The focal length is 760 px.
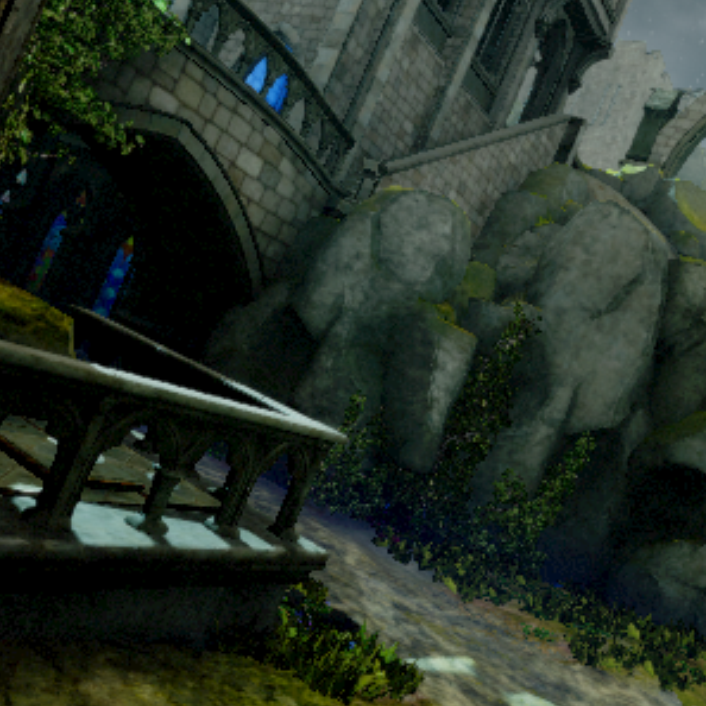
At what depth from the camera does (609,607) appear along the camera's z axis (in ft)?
45.5

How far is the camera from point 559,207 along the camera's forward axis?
2348 cm

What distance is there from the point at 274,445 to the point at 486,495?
34.5 feet

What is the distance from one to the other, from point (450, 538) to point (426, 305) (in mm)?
4806

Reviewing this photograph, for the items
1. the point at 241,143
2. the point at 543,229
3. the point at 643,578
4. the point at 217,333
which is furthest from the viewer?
the point at 543,229

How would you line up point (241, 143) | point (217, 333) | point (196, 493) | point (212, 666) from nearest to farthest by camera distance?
point (212, 666) < point (196, 493) < point (241, 143) < point (217, 333)

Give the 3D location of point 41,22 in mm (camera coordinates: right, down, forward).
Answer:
(-4398, -4732, 11499)

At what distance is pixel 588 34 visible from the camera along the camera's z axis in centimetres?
2881

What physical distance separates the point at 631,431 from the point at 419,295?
522 centimetres

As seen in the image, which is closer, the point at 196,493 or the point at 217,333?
the point at 196,493

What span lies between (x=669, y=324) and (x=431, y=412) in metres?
5.59

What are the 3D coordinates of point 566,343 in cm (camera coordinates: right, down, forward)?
(458, -20, 1576)

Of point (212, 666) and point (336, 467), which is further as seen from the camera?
point (336, 467)

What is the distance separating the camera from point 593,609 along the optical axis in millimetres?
13728

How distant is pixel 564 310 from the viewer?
16.0 meters

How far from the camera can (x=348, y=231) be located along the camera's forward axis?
1583 centimetres

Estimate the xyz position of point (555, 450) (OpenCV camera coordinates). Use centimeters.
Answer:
(425, 203, 1546)

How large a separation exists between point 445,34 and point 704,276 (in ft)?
39.7

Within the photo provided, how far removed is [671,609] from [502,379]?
5.48 meters

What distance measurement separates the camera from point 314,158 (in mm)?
16146

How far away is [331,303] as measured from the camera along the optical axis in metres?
15.6

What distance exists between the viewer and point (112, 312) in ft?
62.1

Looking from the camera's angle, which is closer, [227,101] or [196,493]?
[196,493]
